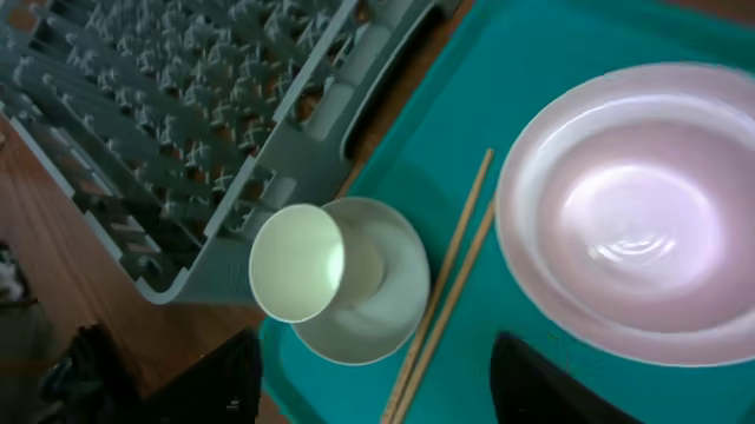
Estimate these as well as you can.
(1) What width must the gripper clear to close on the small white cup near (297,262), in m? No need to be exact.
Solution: Approximately 0.08 metres.
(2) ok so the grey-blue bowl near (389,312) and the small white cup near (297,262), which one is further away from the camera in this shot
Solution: Probably the grey-blue bowl.
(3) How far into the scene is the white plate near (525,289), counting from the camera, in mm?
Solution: Close to 250 millimetres.
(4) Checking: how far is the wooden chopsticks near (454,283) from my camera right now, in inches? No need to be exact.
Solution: Around 11 inches.
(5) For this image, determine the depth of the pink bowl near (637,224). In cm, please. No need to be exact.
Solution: 25 centimetres, roughly.
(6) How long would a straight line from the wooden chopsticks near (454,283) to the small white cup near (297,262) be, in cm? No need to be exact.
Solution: Around 12 centimetres.
